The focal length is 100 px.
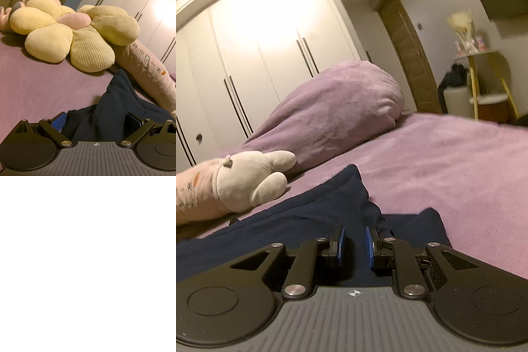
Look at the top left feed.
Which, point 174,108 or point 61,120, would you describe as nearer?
point 61,120

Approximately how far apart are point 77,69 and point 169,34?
6.262 ft

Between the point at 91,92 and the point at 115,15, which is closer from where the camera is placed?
the point at 91,92

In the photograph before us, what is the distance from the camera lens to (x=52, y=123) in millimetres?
99

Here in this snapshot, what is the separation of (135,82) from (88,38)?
0.253 metres

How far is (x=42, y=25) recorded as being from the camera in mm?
257

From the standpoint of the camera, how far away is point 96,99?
0.722 ft

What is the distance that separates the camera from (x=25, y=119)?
110 mm

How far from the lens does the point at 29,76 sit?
0.179m

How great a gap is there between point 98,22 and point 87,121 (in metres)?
0.360

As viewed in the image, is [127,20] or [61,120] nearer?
[61,120]

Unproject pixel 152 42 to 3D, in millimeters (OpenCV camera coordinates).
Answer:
(1099, -809, 1372)

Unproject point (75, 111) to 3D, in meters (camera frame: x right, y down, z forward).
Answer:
(-0.019, 0.036, 0.153)

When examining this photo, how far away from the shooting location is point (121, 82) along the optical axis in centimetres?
17.7

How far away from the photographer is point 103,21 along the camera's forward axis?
0.317 m

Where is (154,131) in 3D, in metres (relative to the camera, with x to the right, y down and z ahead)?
(0.064, 0.043, 0.076)

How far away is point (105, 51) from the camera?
0.293 m

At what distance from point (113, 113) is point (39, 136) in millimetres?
103

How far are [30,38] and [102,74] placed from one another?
0.258m

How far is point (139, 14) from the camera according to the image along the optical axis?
1274 millimetres

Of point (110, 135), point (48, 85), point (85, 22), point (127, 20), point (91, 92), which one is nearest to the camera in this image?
point (110, 135)

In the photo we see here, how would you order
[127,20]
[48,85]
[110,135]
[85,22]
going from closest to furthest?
[110,135], [48,85], [127,20], [85,22]
